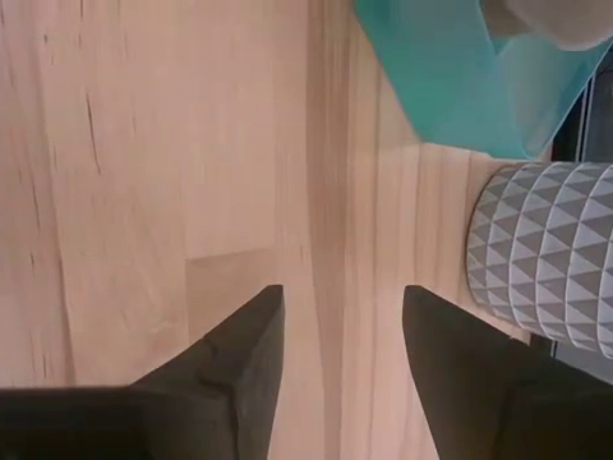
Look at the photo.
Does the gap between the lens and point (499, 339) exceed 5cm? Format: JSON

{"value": true}

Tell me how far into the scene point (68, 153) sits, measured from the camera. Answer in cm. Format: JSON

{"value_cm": 14.6}

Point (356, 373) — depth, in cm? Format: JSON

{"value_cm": 25.5}

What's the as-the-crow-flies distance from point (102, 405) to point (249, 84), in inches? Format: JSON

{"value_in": 6.7}

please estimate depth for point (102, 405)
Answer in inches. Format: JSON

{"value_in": 1.4}

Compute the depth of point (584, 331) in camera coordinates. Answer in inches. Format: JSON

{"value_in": 9.9}

